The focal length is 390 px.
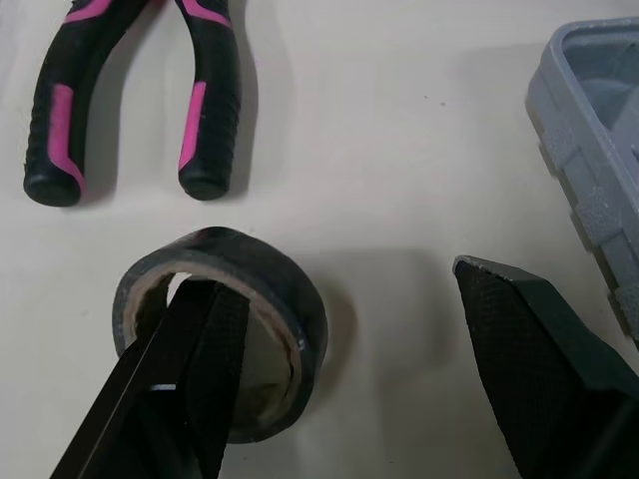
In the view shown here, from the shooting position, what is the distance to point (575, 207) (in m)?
0.11

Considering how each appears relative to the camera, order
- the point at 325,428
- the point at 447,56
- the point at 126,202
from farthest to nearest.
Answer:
the point at 447,56 > the point at 126,202 > the point at 325,428

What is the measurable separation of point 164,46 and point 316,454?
0.13 meters

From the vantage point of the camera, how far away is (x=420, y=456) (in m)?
0.09

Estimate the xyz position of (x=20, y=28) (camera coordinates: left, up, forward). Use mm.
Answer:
(102, 72, 133)

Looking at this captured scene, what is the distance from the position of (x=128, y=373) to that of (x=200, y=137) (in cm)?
6.6

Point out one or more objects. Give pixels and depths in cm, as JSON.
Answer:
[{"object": "black tape roll", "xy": [270, 271], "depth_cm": 7.5}]

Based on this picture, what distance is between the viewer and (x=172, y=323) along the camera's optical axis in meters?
0.07

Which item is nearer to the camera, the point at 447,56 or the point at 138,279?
the point at 138,279

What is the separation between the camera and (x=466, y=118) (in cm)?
12.8

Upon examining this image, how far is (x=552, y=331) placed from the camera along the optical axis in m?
0.06

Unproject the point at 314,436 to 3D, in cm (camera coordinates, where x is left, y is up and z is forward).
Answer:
(0.1, -4.5, 8.8)

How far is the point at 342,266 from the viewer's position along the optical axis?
10.6 cm

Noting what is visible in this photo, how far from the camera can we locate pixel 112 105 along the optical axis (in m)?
0.12

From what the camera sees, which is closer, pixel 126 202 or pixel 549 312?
pixel 549 312

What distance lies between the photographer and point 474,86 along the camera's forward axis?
13.4cm

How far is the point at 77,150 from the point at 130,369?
74 millimetres

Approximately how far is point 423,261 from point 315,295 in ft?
0.12
